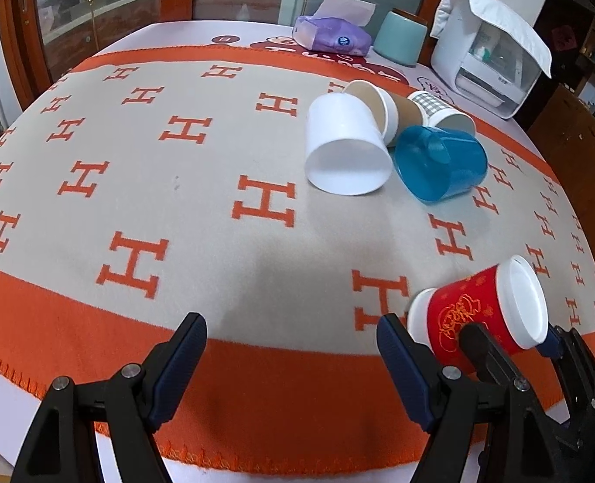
Seen from the camera, point <195, 328> lies at a depth of 10.1 centimeters.
Relative to the camera, point <375, 360> sits at a depth of 15.2 centimeters.
When point <465, 345> and point <457, 46> are compared by camera distance, the farther is point <457, 46>.
The depth gap between point <295, 352> and the farther point <484, 93> is 31.7 centimeters.
